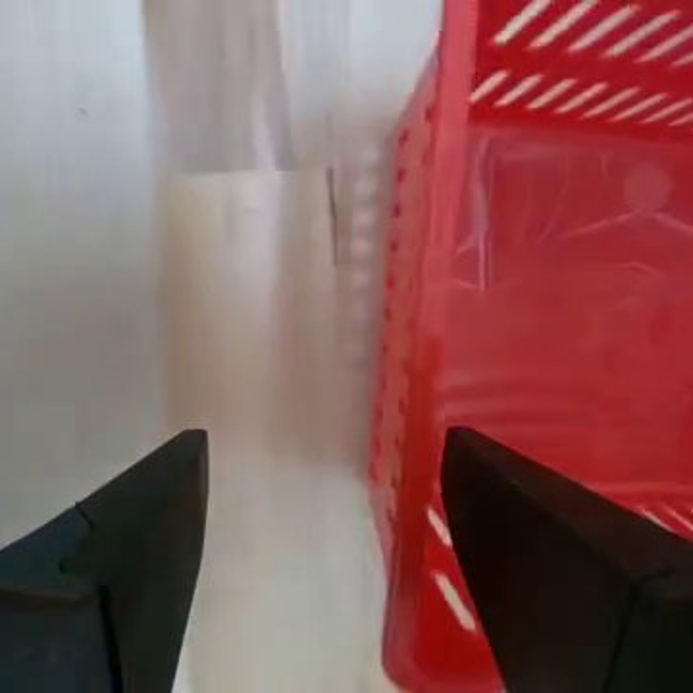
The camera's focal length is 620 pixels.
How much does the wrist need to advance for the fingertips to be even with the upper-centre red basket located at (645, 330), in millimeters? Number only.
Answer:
55
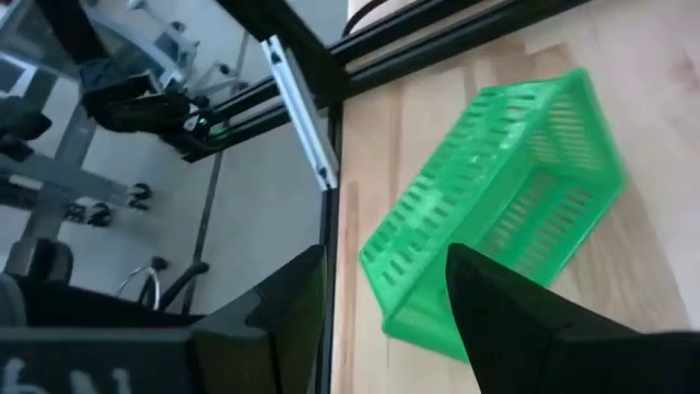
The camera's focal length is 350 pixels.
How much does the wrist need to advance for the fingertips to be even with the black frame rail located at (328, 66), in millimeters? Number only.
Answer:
289
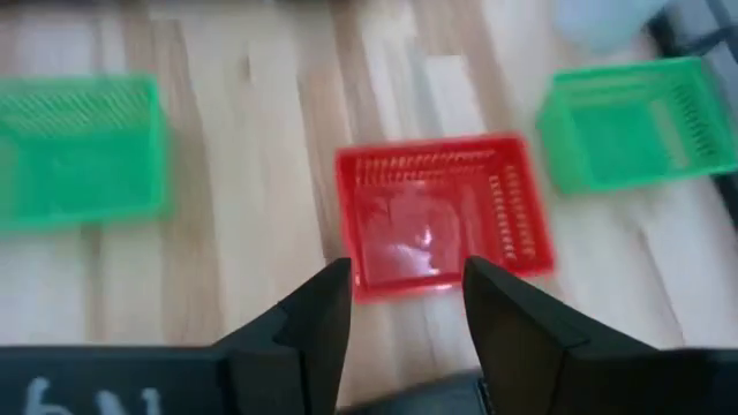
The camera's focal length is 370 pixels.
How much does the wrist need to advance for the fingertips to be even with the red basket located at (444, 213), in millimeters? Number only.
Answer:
229
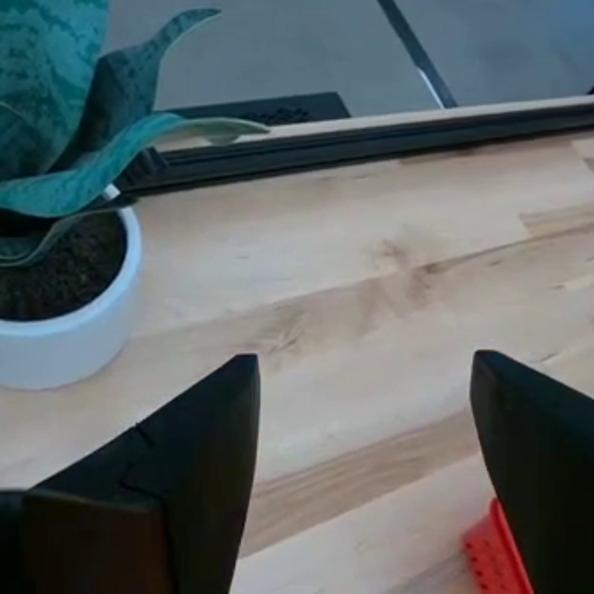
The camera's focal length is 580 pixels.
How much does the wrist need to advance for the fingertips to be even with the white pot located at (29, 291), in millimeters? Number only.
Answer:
145
